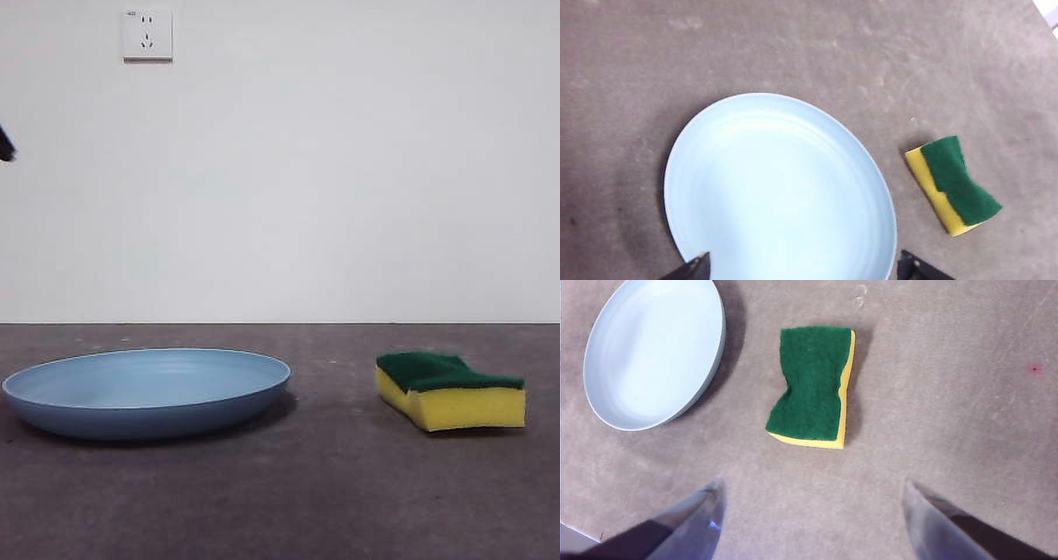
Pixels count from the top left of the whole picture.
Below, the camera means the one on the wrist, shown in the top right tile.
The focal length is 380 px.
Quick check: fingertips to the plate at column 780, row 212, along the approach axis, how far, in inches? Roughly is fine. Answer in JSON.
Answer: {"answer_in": 7}
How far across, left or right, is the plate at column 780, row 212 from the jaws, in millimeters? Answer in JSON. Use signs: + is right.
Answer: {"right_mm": -21}
